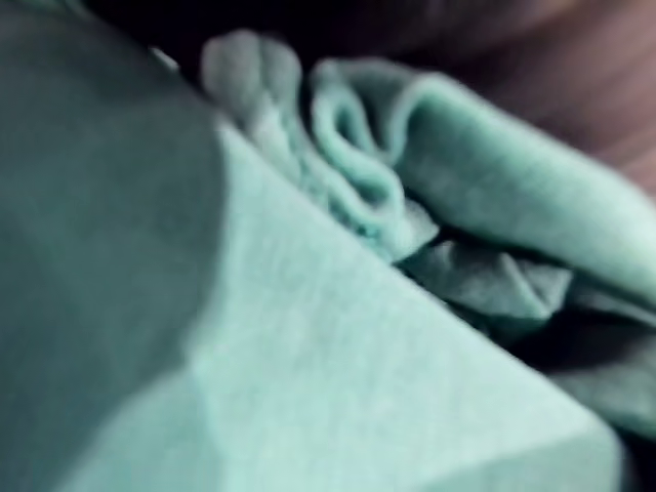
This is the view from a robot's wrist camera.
measured distance pixel 189,145 to pixel 1,371 (mm): 51
pixel 237,271 distance from pixel 200,319 (mm): 12
pixel 52,157 → pixel 209,280 length (mm): 39
camera depth of pixel 209,280 (mm): 63
pixel 200,319 observed depth (mm): 62
depth of pixel 189,145 (mm): 69
pixel 237,271 or pixel 1,371 farther away: pixel 237,271
